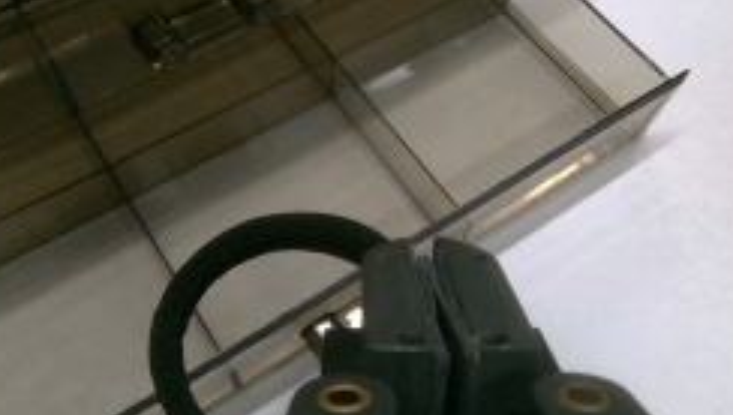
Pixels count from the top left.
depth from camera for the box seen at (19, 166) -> about 19.0 centimeters
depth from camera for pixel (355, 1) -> about 21.9 centimeters
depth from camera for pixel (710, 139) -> about 21.7 centimeters
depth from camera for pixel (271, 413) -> about 16.3 centimeters
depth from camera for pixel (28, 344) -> about 16.7 centimeters
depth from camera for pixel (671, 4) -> about 24.9 centimeters
